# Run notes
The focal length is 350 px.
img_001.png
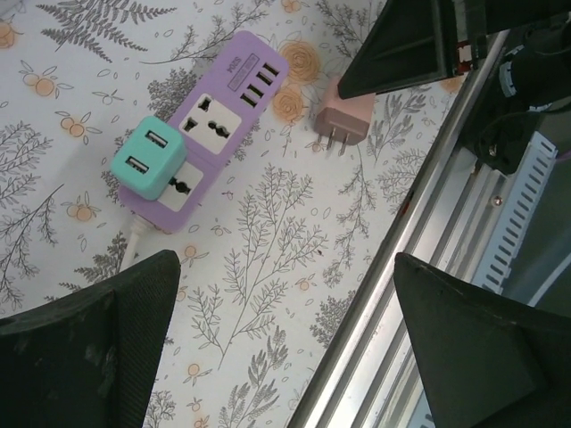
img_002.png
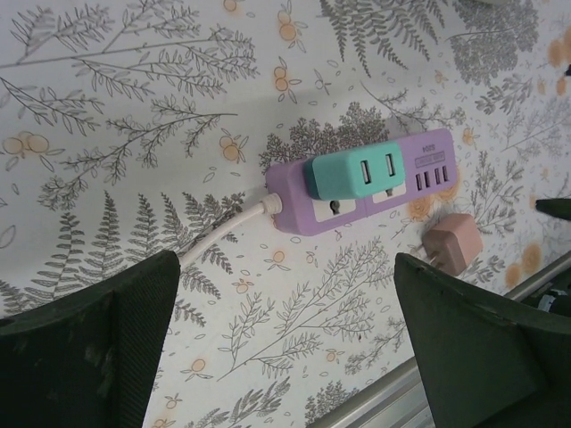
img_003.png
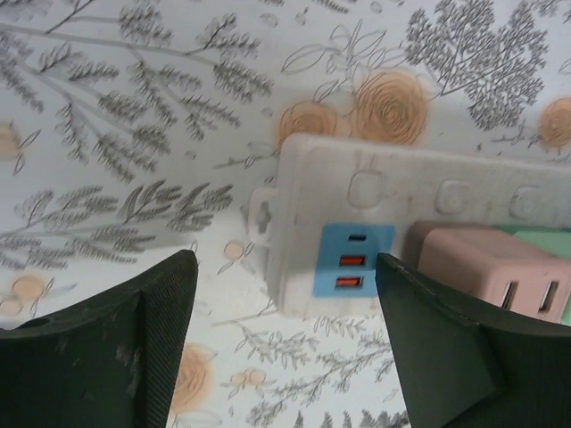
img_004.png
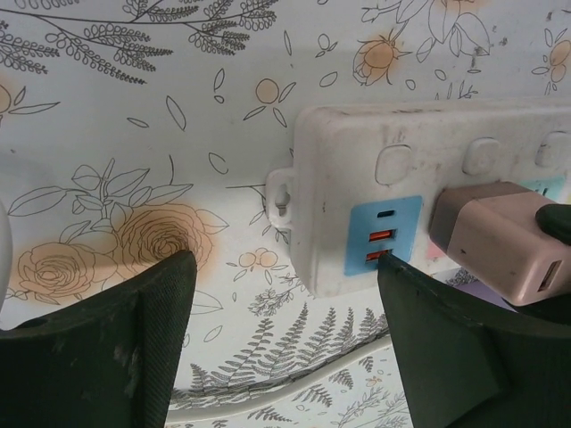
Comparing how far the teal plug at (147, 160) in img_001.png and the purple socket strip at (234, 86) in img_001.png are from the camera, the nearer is the teal plug.
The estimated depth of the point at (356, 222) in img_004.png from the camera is 0.138 meters.
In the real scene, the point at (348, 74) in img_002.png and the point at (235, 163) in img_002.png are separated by 0.117 meters, point to point.
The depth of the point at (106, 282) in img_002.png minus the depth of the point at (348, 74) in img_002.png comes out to -0.164 meters.
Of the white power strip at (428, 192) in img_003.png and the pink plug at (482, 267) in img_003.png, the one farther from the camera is the white power strip.
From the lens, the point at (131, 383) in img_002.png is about 0.105 meters away.
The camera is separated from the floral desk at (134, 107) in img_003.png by 0.140 meters.
